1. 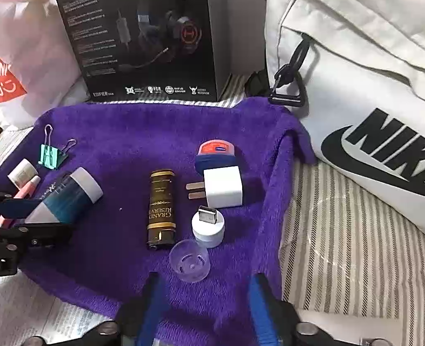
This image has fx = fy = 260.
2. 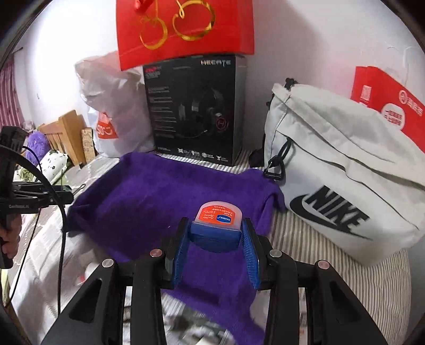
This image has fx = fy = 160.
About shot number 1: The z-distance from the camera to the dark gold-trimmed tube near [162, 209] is 203 millimeters.
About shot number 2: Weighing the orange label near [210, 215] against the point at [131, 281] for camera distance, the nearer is the point at [131, 281].
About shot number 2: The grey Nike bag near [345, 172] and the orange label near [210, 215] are 179 millimeters apart.
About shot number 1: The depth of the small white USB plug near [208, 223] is 176 millimeters.
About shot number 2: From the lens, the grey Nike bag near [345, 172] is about 159 millimeters away.
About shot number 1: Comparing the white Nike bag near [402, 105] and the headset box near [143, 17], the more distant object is the headset box.
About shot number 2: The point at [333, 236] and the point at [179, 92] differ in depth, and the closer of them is the point at [333, 236].
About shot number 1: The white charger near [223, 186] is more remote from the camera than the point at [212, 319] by 45 millimeters.
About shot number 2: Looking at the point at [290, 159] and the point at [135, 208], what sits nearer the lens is the point at [290, 159].
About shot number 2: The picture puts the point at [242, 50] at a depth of 200 millimeters.
